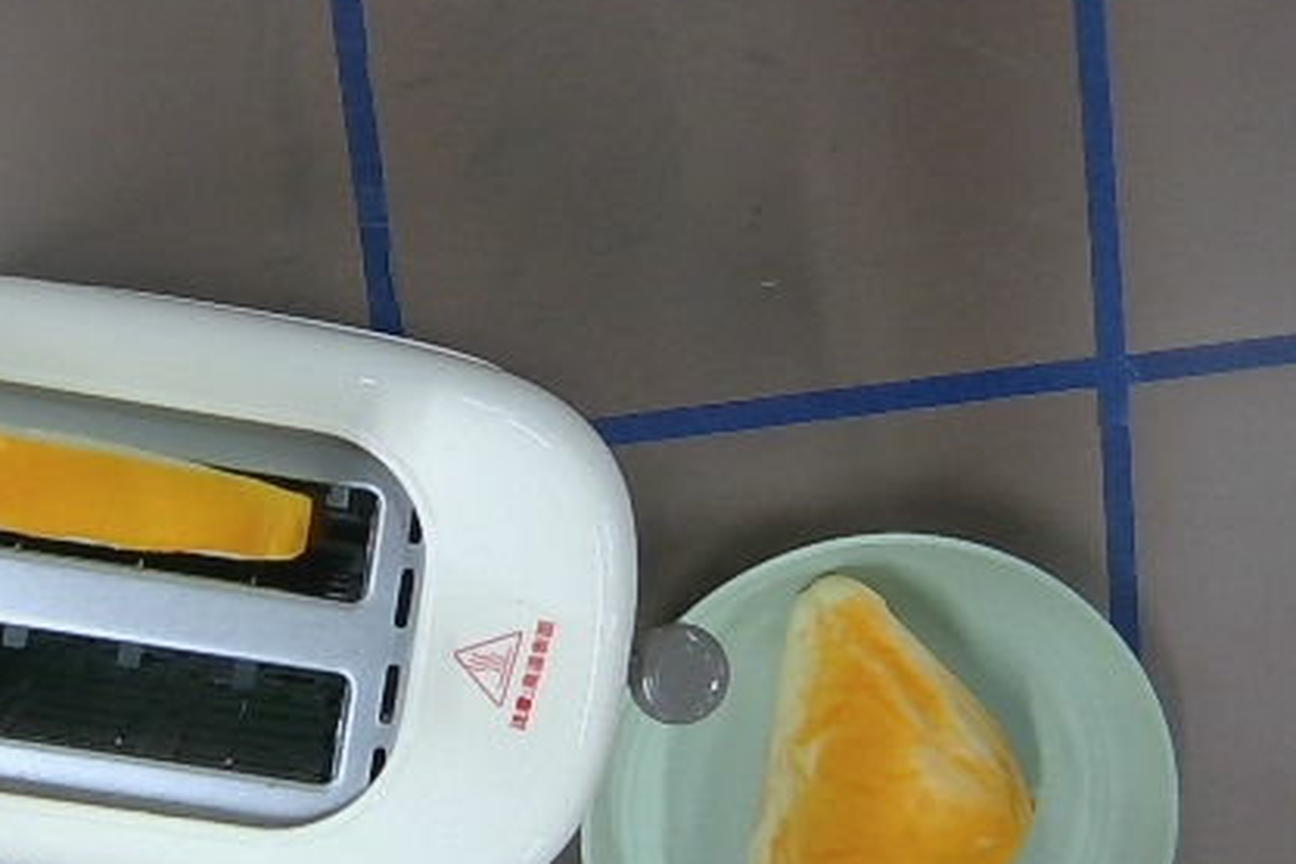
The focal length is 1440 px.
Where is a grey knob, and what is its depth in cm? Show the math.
Location: (679, 679)
Edges: (679, 623), (679, 725)
Size in the image = 725 − 623 = 102 px
True size ≈ 2.4 cm
Distance = focal length × true size / size in the image = 1440 × 2.4 / 102 = 33.9 cm
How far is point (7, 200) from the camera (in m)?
0.463
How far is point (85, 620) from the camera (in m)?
0.318
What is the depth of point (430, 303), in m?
0.472
